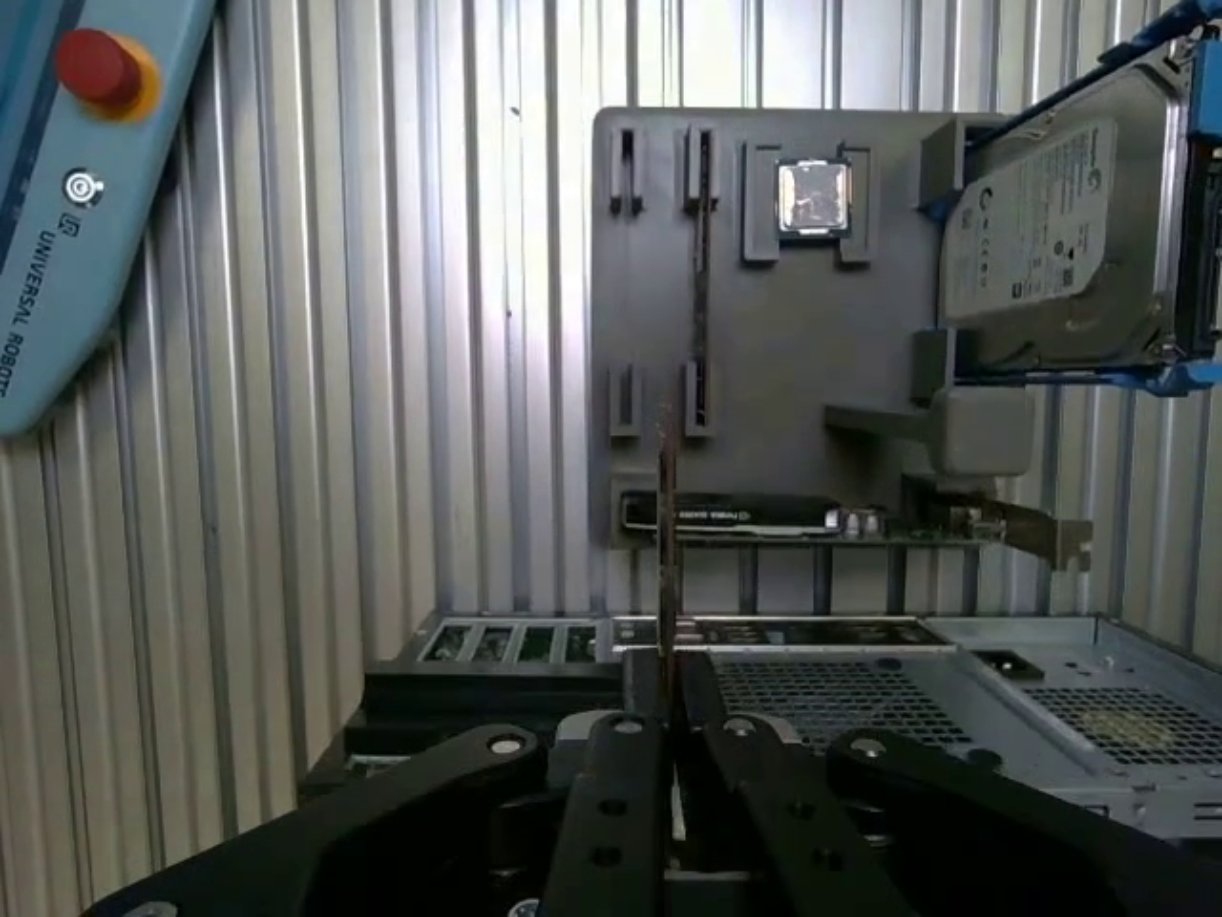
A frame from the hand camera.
With the camera at the origin and axes x right, y down, z forward, what are the coordinates of the red button in millimetres? -> (-216, -167, 312)
What would the coordinates of the small silver square processor chip be in the camera's reference frame (x right, y down, z forward), in millimetres? -> (94, -132, 352)
